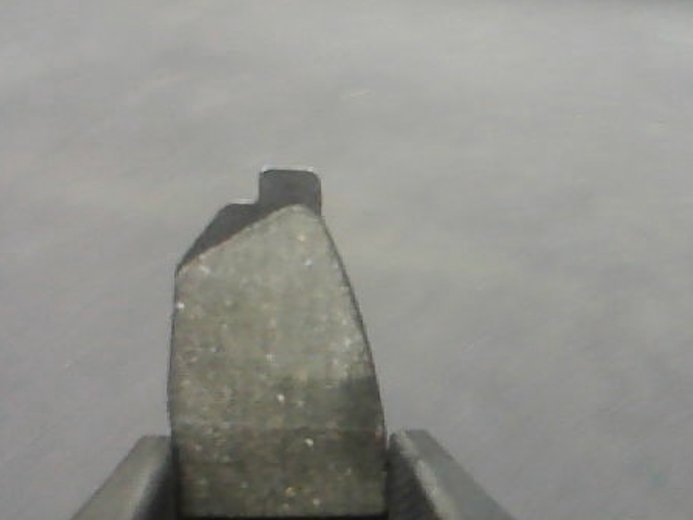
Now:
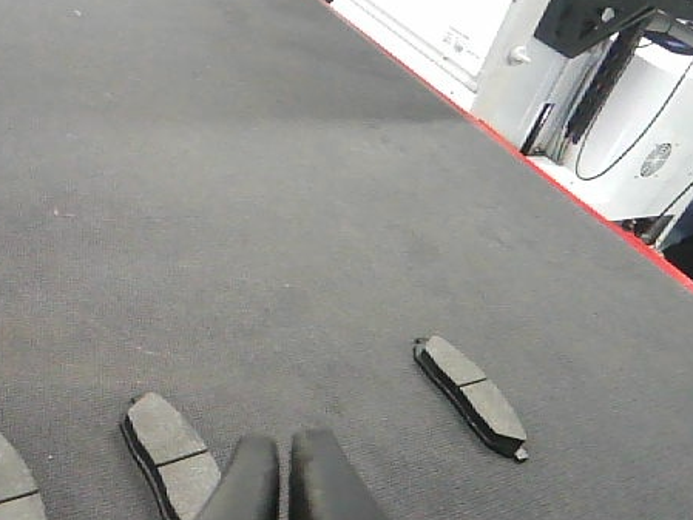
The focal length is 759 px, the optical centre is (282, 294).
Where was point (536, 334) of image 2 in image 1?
out of view
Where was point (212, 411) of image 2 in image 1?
[483, 298]
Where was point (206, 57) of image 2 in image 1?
out of view
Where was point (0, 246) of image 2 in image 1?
[299, 123]
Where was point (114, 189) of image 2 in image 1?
[405, 72]
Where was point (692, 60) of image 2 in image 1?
out of view
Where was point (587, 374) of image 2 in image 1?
out of view
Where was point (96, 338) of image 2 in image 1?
[379, 217]
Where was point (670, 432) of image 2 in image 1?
out of view
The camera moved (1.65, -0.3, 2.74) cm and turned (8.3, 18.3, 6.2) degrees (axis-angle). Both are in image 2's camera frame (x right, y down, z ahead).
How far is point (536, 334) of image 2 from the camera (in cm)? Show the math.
Same point in image 1: out of view, so can't triangulate
Depth by eye ≈ 64.2 cm
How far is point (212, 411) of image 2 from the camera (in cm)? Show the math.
Same point in image 1: (483, 298)
Lens distortion: small
Without the rotation = (483, 298) rotated by (-8.3, -18.3, -6.2) degrees = (242, 399)
Disparity in x = 242 - 212 = 30 px
Pixels from centre = 242 - 282 = -40 px
Depth = (focal length × move right - pixels from centre × move ahead) / disparity = (759 × 1.65 - (-40) × 2.74) / 30 = (1252.35 - (-109.6)) / 30 = 1361.95 / 30 = 45.4 cm
